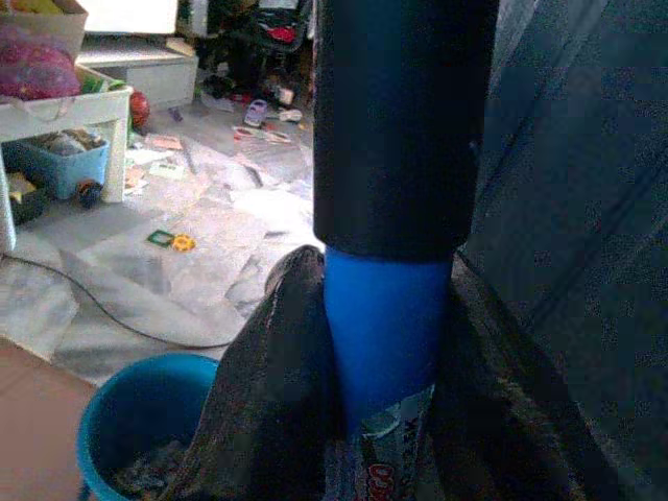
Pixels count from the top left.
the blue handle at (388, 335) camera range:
65 millimeters
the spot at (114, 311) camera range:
1088 millimeters
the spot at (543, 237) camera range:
444 millimeters
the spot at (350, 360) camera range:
67 millimeters
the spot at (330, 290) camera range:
67 millimeters
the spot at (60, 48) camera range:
1076 millimeters
